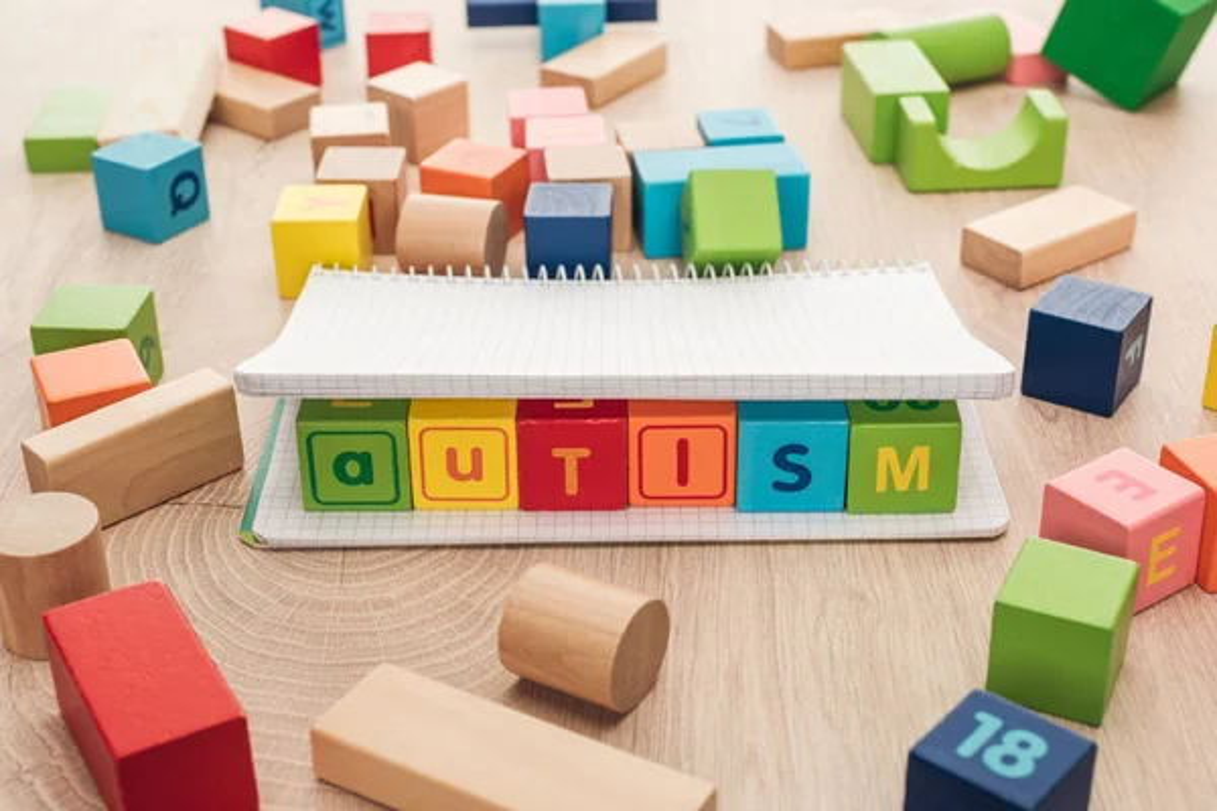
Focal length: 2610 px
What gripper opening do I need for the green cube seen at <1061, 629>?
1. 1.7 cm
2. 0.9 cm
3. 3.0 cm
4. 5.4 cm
3
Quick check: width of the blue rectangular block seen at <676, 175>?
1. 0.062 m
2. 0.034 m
2
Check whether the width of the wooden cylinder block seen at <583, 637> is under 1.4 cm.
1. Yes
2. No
2
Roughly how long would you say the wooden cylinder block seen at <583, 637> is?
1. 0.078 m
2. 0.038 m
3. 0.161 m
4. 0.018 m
2
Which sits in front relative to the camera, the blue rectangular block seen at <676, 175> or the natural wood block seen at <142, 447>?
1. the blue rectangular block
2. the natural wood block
2
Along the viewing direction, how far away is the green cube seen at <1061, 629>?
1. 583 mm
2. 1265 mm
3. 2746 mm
1
